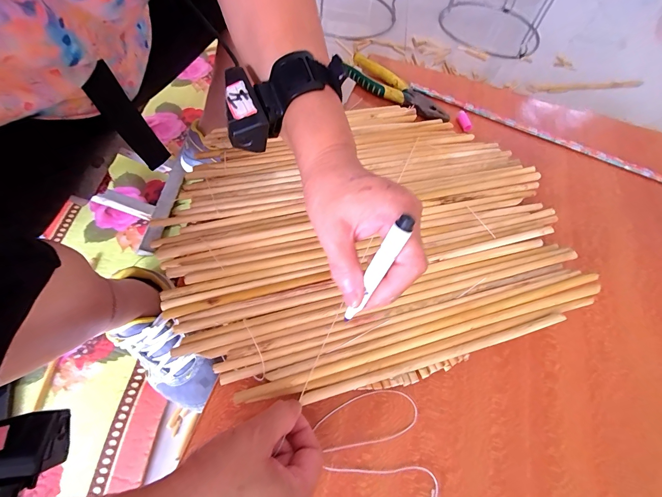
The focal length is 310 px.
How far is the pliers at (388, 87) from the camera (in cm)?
46.8
